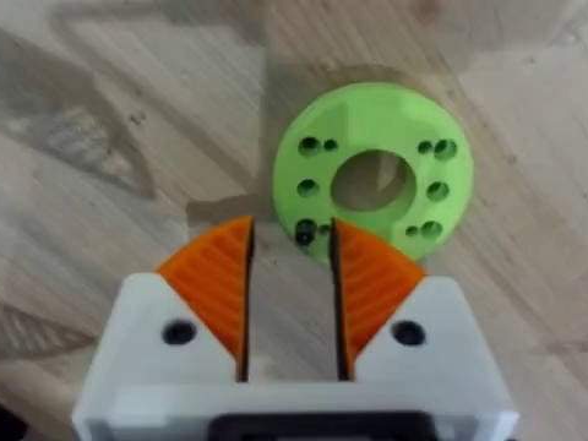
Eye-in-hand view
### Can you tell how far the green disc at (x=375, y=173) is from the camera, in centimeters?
The image puts the green disc at (x=375, y=173) at a depth of 21.3 cm.

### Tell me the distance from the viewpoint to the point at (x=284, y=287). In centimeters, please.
Looking through the camera, the point at (x=284, y=287) is about 24.1 cm away.

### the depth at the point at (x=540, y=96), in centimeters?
The distance between the lens and the point at (x=540, y=96) is 20.1 cm.

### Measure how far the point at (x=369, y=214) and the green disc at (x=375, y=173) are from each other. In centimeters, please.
The point at (x=369, y=214) and the green disc at (x=375, y=173) are 2.0 cm apart.

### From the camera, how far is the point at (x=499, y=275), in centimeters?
Looking through the camera, the point at (x=499, y=275) is about 24.0 cm away.

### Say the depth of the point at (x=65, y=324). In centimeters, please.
From the viewpoint of this photo, the point at (x=65, y=324) is 25.0 cm away.

